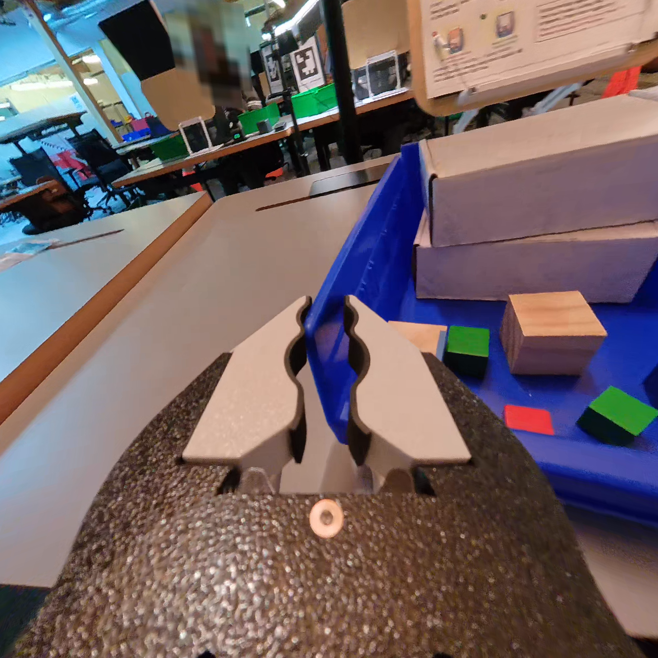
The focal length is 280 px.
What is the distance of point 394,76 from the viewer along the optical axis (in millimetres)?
1431

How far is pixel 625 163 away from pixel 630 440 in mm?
159

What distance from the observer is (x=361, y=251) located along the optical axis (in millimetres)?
179

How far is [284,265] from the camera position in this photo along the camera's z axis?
38.4 cm

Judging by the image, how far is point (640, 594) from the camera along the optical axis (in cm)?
11.1

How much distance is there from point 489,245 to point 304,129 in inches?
65.71

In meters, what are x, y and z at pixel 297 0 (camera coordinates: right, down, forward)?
(-0.135, -1.400, 1.176)

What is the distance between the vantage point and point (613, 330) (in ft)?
0.63

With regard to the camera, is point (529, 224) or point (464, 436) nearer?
point (464, 436)

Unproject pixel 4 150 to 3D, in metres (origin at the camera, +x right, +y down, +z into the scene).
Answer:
(-4.745, -2.614, 4.038)

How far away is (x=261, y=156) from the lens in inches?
74.21

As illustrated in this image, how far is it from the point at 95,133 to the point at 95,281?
4516 mm

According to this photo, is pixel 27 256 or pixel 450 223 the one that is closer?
pixel 450 223

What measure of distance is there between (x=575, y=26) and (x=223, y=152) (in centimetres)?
168.1

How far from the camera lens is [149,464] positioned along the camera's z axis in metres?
0.06

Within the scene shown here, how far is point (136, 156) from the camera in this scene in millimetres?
3818

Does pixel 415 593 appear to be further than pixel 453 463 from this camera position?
No

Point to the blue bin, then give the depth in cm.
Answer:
[359, 270], 17.7 cm
